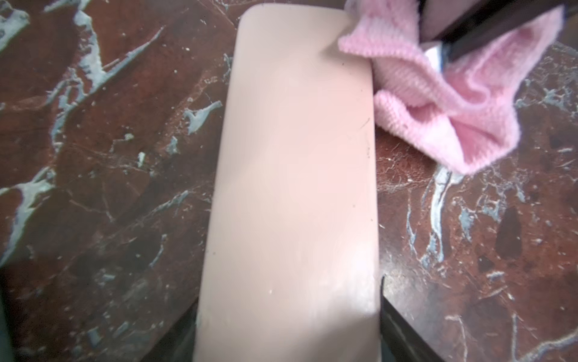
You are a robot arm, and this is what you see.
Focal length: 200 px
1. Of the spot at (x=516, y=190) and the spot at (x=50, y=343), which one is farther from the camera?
spot at (x=516, y=190)
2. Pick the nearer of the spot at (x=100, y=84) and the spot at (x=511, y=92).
spot at (x=511, y=92)
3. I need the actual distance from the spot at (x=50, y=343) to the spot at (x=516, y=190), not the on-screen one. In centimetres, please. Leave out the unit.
25.6
